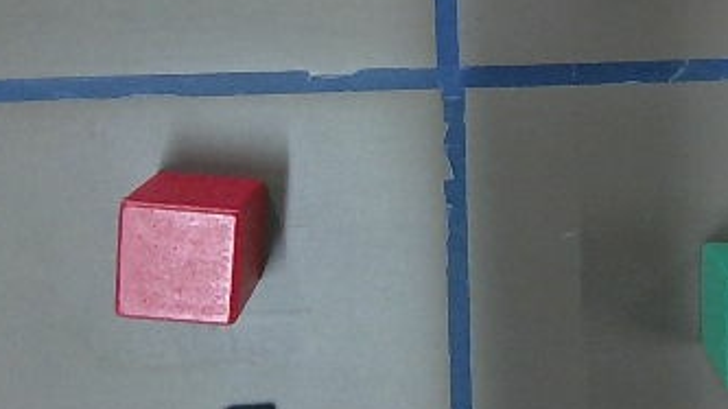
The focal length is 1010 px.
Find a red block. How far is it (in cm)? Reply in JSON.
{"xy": [193, 232], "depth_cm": 40.4}
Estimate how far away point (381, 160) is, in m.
0.455
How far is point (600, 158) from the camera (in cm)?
45.9
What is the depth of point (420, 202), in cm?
45.8
